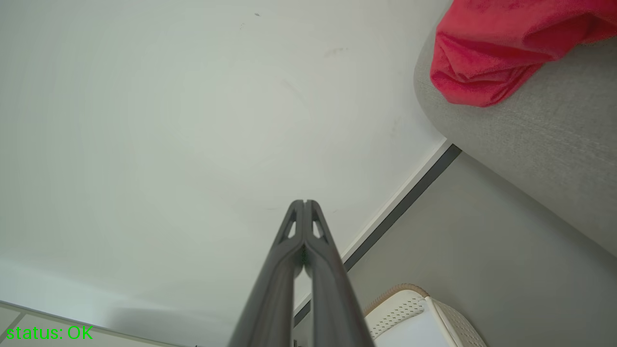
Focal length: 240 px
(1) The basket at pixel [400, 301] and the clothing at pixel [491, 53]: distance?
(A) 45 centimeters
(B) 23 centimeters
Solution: A
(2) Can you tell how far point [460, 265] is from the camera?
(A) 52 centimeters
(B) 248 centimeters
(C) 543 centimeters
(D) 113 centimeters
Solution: A
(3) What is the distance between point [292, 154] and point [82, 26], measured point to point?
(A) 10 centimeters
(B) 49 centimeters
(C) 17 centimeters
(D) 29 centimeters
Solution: B
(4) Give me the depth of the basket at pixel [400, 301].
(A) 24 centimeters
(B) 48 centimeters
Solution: B
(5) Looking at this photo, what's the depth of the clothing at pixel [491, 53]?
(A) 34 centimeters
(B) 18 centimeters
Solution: B
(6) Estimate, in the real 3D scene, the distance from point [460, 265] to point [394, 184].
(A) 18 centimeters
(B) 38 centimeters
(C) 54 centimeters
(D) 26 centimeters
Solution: D
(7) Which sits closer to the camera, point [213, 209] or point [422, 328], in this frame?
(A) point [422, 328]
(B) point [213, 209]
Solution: A
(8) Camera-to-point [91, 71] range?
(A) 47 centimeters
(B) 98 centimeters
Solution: A
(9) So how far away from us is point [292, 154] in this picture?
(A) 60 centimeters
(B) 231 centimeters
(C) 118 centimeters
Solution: A
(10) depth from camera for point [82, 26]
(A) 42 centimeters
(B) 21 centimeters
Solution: A
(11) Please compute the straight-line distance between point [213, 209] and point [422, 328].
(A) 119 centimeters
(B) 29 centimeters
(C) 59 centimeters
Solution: C
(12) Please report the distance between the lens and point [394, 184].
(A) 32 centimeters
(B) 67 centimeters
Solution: B
